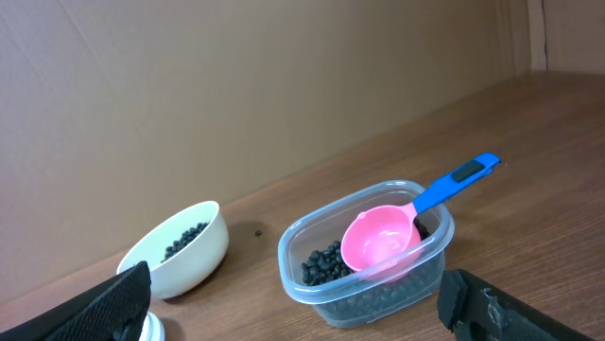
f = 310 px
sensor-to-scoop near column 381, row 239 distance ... 298 millimeters
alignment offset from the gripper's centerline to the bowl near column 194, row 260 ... left by 139 millimeters; down by 203 millimeters
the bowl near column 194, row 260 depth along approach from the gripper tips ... 241 millimeters
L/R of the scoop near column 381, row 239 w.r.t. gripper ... right
